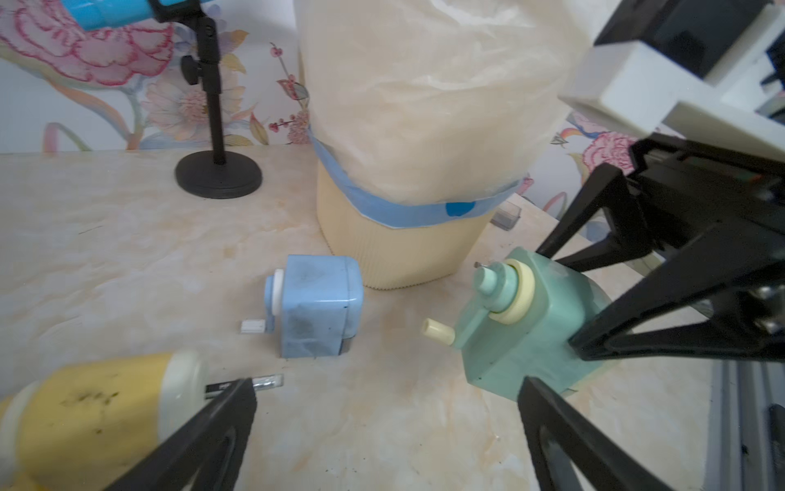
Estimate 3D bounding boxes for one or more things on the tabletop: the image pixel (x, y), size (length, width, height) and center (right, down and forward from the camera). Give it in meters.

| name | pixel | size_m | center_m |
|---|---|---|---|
| blue pencil sharpener | [315, 302] | [0.073, 0.045, 0.080] | [-0.071, 0.055, 0.239] |

